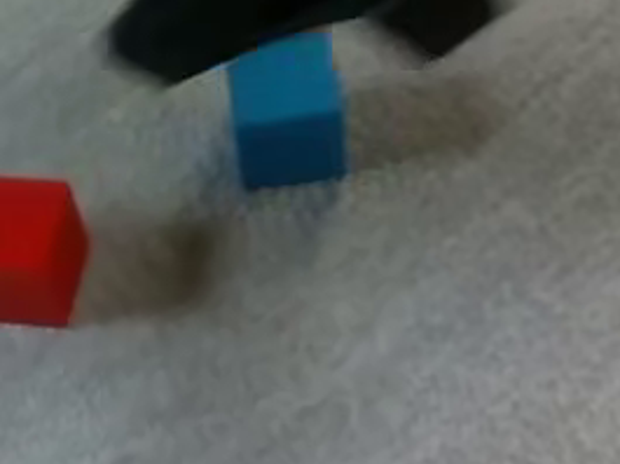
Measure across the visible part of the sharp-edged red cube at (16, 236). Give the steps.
Physical size: about 5.4 cm
Endpoints: (9, 323), (21, 178)
Size in the image = sqrt((21 - 9)^2 + (323 - 178)^2) = 145 px
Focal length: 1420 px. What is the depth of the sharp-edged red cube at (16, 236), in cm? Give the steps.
Depth = focal length * physical size / size in the image = 1420 * 5.4 / 145 = 52.9 cm
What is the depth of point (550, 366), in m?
0.479
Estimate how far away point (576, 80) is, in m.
0.549
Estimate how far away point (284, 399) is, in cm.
48.9
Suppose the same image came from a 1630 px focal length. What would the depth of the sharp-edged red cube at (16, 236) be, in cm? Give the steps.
Depth = focal length * physical size / size in the image = 1630 * 5.4 / 145 = 60.7 cm
